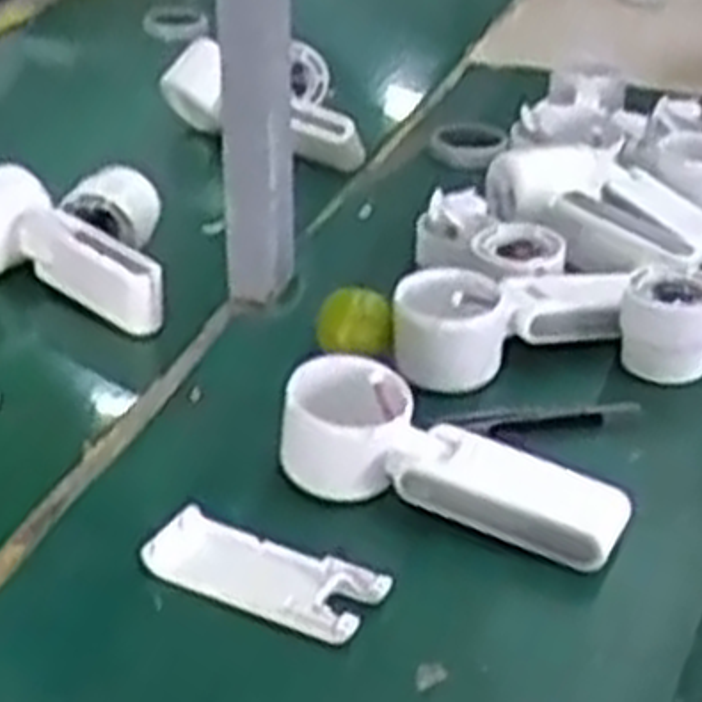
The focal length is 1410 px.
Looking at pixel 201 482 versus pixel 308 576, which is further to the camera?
pixel 201 482

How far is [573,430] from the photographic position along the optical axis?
0.719 meters

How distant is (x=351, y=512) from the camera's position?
0.663 meters

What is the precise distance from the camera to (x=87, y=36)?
1.556 m

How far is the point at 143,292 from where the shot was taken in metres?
0.831

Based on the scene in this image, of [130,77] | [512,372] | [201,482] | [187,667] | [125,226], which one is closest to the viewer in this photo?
[187,667]

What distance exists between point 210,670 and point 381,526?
11.5 centimetres

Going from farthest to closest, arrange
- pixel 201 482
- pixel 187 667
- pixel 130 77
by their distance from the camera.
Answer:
pixel 130 77, pixel 201 482, pixel 187 667

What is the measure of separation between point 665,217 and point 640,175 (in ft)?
0.165

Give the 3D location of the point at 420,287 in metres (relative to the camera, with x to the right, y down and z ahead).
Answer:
(0.037, -0.033, 0.750)

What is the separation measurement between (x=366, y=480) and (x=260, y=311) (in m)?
0.214

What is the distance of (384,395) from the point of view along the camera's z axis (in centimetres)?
66.2

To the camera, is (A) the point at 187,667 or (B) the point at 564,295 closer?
(A) the point at 187,667

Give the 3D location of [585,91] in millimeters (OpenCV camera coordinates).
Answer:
(181, -198, 1092)

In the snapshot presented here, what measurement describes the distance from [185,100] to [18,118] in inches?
22.36

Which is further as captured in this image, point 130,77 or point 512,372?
point 130,77

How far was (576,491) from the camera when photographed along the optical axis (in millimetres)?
636

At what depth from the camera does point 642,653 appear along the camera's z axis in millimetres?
586

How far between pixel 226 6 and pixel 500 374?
24.6 cm

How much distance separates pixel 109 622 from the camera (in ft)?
1.966

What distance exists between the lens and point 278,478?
0.687 m

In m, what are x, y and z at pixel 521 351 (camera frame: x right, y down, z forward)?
(0.094, 0.000, 0.769)

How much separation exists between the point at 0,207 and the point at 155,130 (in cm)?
75.5
